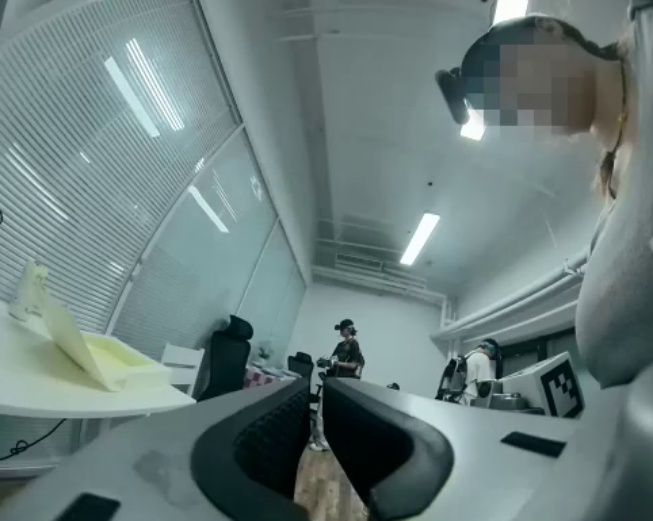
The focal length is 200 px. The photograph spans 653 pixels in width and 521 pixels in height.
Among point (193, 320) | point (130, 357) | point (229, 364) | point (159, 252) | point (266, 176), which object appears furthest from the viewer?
point (266, 176)

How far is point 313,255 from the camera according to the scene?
4054mm

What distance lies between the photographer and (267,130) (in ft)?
5.281

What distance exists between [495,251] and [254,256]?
3.723 m

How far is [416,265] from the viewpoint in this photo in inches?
155.59

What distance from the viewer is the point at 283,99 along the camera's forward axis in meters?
1.720

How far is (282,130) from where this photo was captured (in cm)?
185.5

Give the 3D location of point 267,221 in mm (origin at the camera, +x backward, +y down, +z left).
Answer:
(-2028, -408, 595)

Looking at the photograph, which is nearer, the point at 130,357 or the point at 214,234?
the point at 130,357

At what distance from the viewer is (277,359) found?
3013mm

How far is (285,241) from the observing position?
2592 millimetres

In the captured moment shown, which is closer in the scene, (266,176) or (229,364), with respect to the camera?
(229,364)

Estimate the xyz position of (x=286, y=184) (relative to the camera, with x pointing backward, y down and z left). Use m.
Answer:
(-2.221, -0.858, 0.438)

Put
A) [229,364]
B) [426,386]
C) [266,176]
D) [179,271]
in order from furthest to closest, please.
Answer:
[426,386] → [266,176] → [229,364] → [179,271]

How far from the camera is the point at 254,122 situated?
4.604 ft

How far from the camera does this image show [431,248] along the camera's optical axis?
3.470 meters

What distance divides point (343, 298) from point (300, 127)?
10.013 ft

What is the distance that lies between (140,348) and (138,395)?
26.32 inches

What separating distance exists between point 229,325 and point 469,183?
3068 millimetres

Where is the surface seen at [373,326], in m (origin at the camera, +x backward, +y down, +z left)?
(-3.779, 1.268, -0.912)

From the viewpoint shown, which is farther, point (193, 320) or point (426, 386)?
point (426, 386)

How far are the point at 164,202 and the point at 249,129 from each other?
0.898m

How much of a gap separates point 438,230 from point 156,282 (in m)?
3.529
